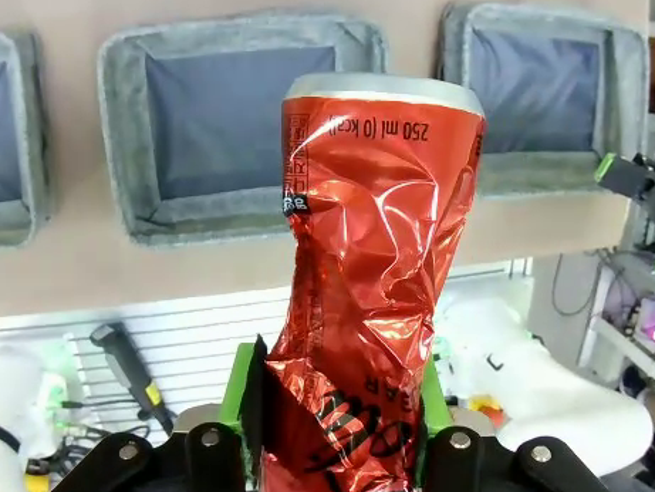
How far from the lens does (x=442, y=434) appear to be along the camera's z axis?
4.40 inches

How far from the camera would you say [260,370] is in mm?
135

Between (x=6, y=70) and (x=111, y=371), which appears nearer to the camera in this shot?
(x=6, y=70)

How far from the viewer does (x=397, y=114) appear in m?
0.108

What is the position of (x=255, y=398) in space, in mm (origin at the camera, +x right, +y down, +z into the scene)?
(-18, 39, 127)

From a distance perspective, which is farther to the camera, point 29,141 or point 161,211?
point 161,211

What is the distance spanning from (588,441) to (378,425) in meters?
0.586

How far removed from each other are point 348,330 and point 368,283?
1.3cm

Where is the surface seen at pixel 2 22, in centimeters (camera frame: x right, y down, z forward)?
(-35.2, -24.6, 44.7)

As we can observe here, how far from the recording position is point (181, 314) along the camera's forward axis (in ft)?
2.617

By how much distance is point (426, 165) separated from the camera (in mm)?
110

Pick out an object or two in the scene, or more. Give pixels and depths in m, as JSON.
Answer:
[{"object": "crushed red can", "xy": [365, 312], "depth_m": 0.120}]

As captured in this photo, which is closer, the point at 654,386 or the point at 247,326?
the point at 247,326

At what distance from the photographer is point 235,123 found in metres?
0.554

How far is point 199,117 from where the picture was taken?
54.1 centimetres

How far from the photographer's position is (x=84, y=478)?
0.090 meters

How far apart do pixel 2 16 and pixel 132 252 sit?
12.58 inches

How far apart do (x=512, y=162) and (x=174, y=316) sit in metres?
0.556
